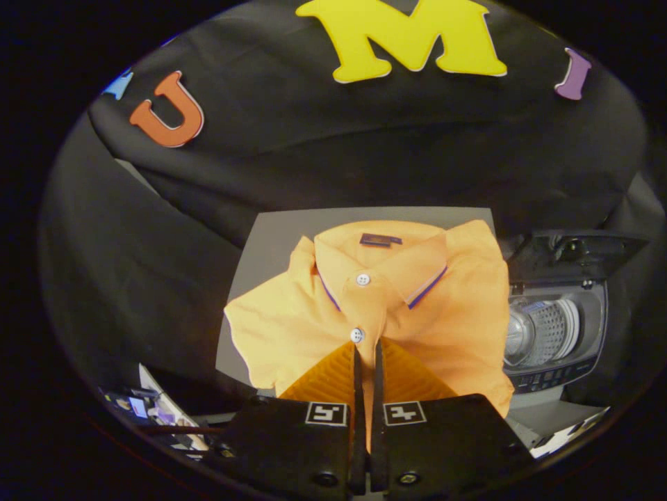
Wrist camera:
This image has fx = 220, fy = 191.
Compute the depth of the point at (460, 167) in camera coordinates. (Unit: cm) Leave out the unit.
54

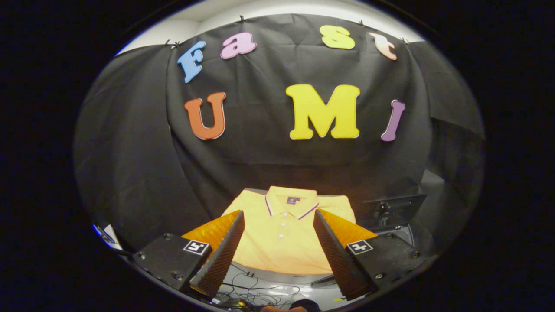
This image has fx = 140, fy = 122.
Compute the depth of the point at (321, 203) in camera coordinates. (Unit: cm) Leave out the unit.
39

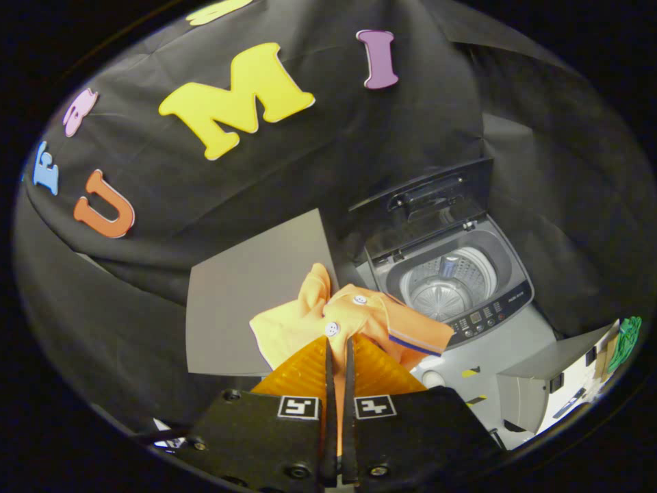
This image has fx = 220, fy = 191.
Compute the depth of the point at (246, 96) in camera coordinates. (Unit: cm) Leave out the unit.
39

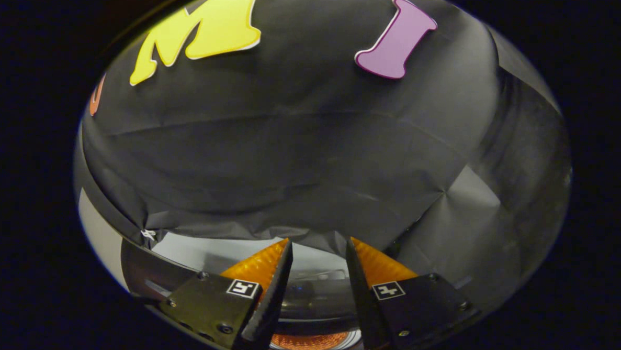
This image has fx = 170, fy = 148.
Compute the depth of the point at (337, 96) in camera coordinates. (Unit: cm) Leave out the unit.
30

